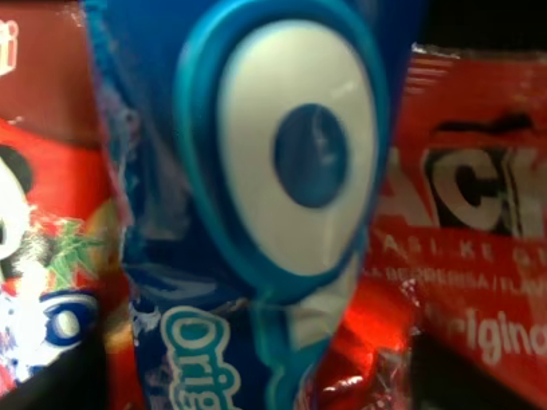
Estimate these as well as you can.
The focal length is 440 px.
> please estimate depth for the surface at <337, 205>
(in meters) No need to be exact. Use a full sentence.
The depth of the surface at <337, 205> is 0.06 meters.
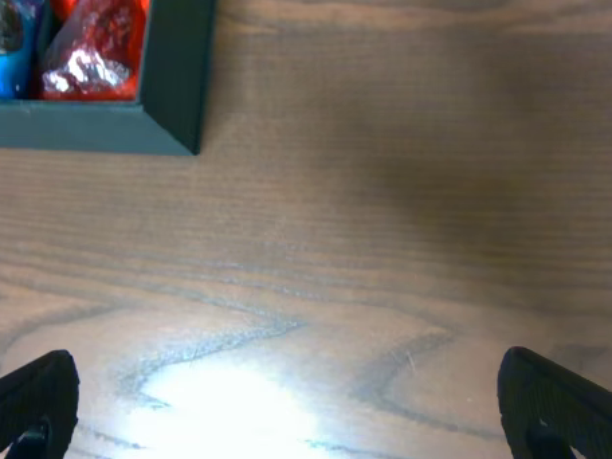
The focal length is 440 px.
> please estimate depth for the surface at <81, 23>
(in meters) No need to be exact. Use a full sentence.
The depth of the surface at <81, 23> is 0.24 meters.
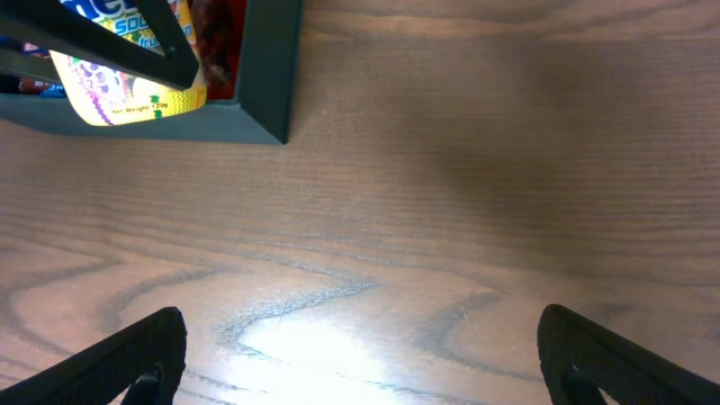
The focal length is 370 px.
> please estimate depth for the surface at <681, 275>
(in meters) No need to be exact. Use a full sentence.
The depth of the surface at <681, 275> is 0.23 meters.
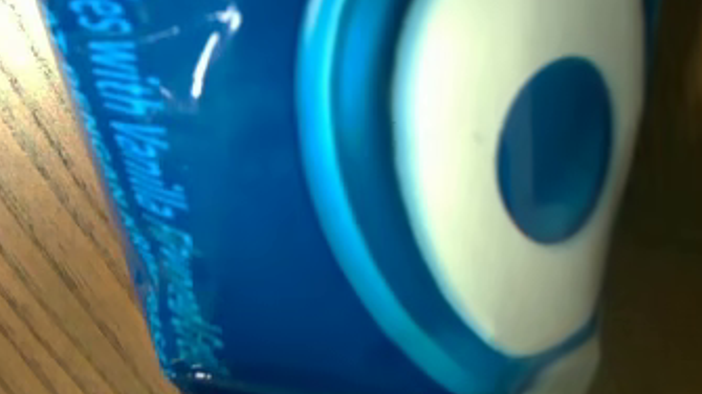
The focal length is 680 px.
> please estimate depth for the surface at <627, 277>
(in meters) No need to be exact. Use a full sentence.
The depth of the surface at <627, 277> is 0.09 meters.
